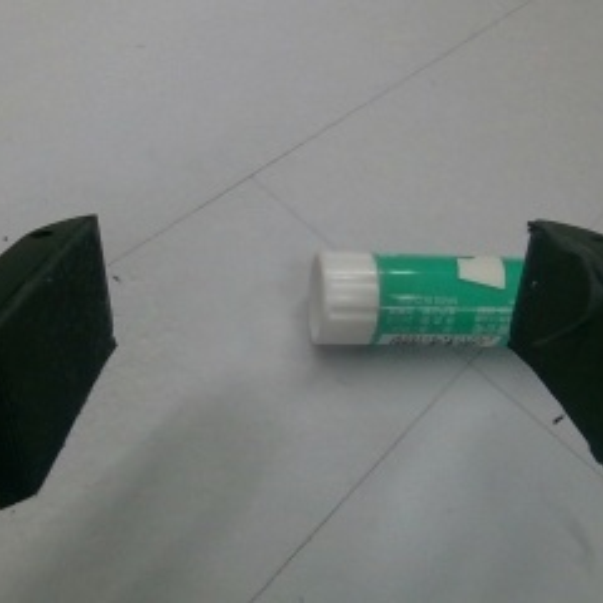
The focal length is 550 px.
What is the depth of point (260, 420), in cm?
14.1
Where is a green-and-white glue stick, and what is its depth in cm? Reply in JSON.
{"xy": [388, 300], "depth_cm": 13.9}
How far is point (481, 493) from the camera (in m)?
0.138
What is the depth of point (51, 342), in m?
0.082
